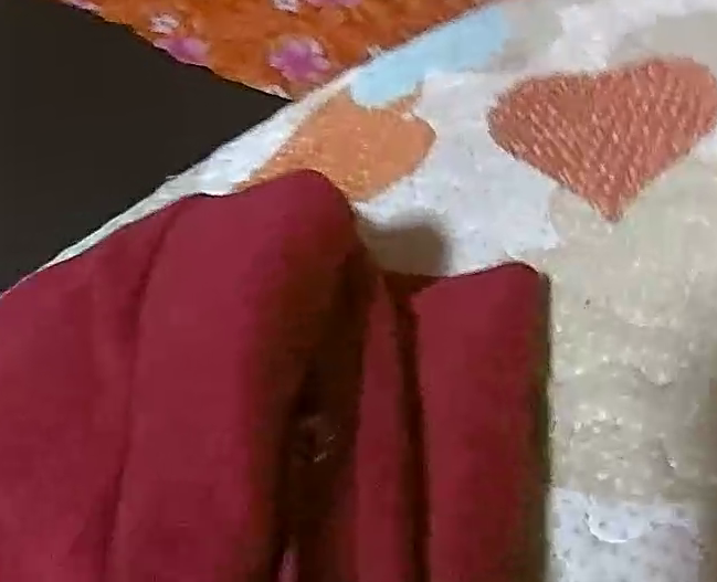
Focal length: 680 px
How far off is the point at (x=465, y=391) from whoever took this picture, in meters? 0.161 m
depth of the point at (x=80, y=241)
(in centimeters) 41.9 cm
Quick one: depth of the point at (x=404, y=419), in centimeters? 15.2 cm
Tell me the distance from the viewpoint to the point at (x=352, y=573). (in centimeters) 12.1 cm
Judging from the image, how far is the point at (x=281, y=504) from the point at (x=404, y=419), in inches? 1.5 in
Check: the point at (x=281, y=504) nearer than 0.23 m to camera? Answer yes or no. yes
